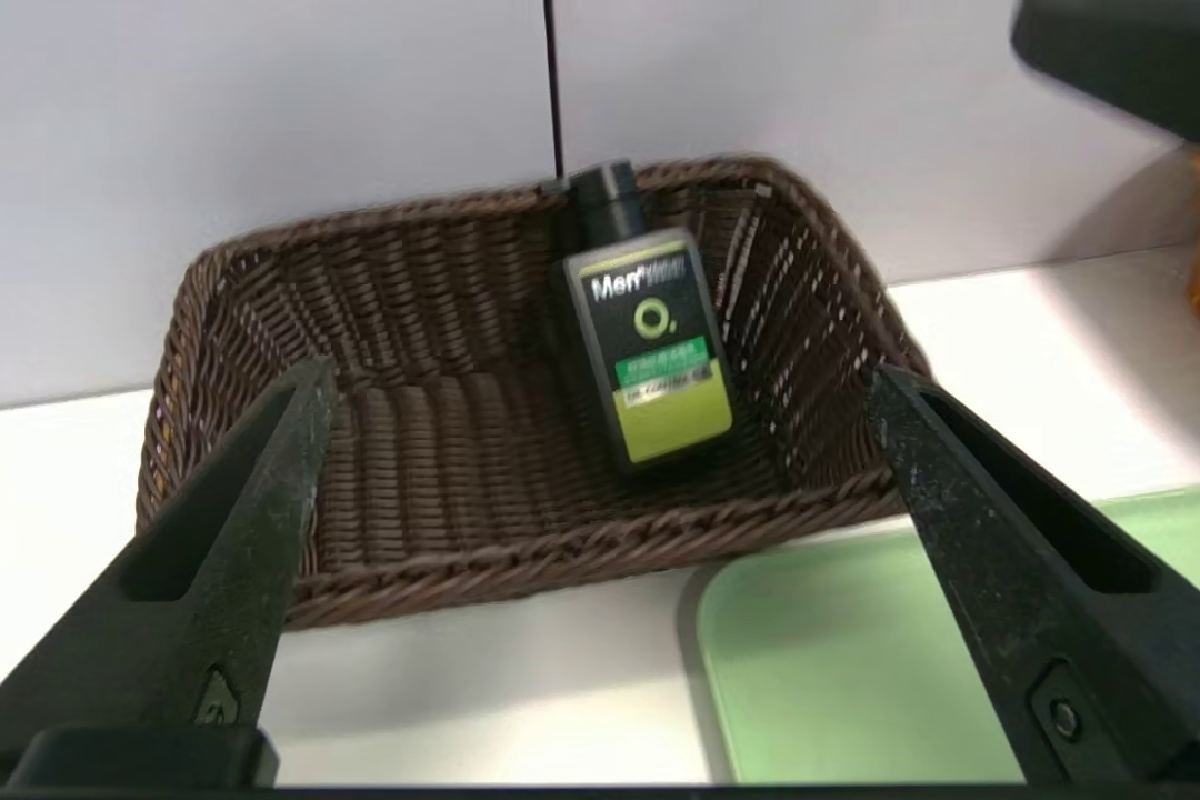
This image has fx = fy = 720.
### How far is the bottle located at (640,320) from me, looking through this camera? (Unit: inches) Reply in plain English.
Relative to the camera, the bottle located at (640,320) sits at a depth of 12.5 inches.

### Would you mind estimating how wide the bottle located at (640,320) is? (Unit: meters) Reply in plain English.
The width of the bottle located at (640,320) is 0.066 meters.

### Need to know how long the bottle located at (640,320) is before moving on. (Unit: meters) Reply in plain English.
The longest measurement of the bottle located at (640,320) is around 0.133 meters.

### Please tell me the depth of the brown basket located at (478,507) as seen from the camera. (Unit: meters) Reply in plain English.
From the viewpoint of this photo, the brown basket located at (478,507) is 0.348 meters away.

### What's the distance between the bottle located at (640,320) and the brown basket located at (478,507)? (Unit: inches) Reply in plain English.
The direct distance between the bottle located at (640,320) and the brown basket located at (478,507) works out to 4.7 inches.

